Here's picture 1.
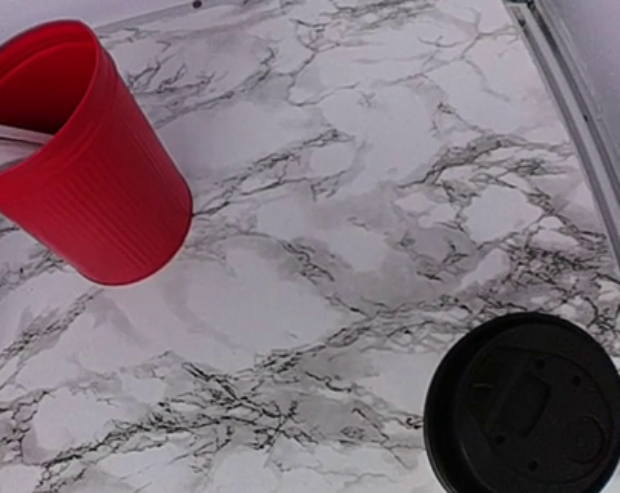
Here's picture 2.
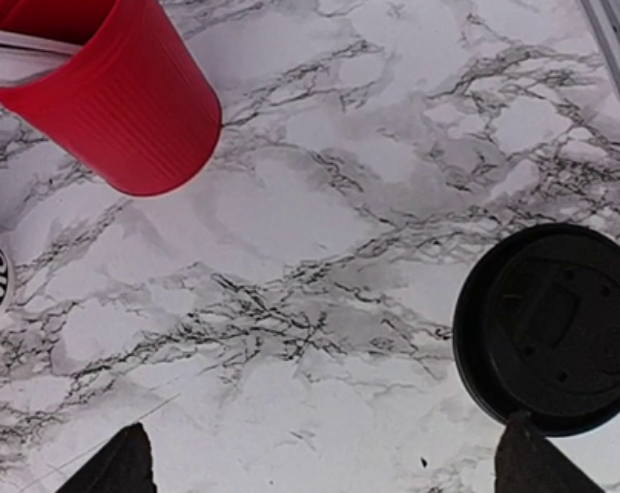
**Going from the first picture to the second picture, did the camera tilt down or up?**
down

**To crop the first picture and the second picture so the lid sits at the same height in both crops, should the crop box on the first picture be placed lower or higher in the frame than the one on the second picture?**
lower

